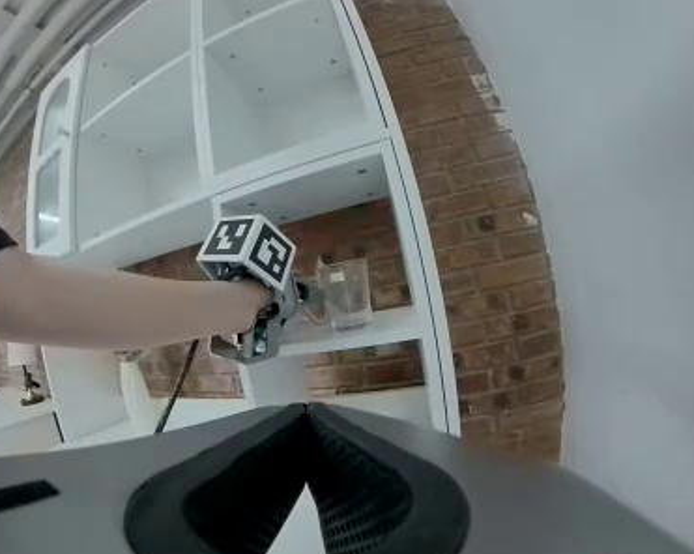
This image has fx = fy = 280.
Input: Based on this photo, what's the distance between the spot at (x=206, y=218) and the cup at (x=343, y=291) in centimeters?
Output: 31.7 centimeters
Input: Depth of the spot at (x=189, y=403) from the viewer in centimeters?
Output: 69.3 centimeters
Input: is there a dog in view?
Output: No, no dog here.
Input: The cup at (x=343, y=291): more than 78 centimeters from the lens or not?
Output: no
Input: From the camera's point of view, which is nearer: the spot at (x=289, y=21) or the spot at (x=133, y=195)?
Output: the spot at (x=289, y=21)
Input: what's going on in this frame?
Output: A person's arm reaches out with a marker-topped handheld device near a clear glass container on a white shelf unit against a brick wall.
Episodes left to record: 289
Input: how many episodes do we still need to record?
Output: There are 289 episodes left to record.
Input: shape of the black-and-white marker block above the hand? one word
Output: Cube
